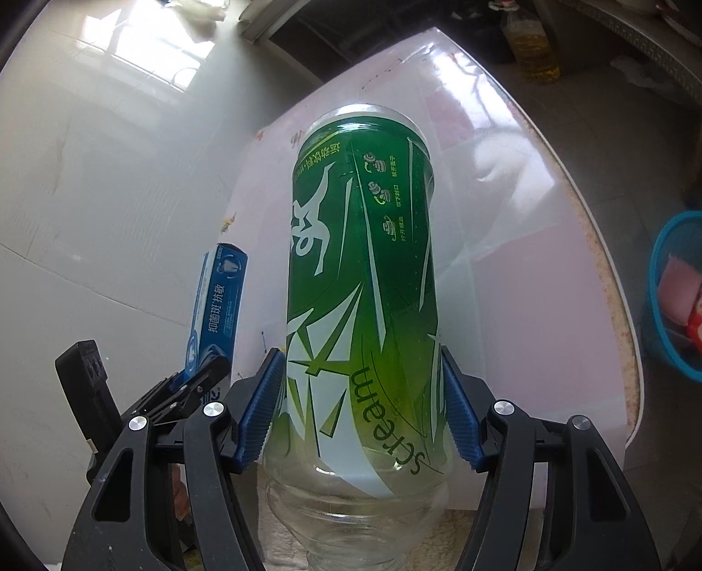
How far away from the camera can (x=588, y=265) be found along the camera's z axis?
4.18 inches

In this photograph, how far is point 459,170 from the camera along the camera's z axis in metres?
0.185

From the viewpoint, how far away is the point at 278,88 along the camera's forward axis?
2.803 feet

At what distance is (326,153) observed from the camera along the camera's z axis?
11.6 centimetres

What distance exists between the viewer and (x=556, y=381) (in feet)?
0.334

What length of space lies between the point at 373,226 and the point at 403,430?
7.3 cm

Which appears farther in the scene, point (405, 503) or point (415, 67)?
point (415, 67)

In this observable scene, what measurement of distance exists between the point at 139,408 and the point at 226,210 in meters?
0.507

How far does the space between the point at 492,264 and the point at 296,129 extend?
47.2 centimetres

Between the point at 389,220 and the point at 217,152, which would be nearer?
the point at 389,220

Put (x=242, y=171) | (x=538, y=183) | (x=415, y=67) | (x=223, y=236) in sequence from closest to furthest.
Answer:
(x=538, y=183), (x=415, y=67), (x=223, y=236), (x=242, y=171)

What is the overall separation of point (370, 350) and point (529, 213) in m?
0.128

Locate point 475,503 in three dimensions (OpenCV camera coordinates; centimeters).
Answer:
(6.4, 11.6, 10.4)

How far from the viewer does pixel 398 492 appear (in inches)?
2.87

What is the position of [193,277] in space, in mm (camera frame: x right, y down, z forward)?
(-347, -17, 548)

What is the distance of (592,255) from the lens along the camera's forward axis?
0.346 feet

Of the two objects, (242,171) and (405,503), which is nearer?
(405,503)

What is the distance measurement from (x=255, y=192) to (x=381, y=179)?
0.441 m

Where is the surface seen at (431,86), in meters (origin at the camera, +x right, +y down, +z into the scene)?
(0.087, -0.222, 0.245)

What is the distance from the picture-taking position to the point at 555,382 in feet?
0.334

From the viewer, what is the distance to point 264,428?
83 millimetres

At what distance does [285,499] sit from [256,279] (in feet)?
0.982

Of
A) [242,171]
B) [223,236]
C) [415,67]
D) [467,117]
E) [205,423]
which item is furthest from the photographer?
[242,171]
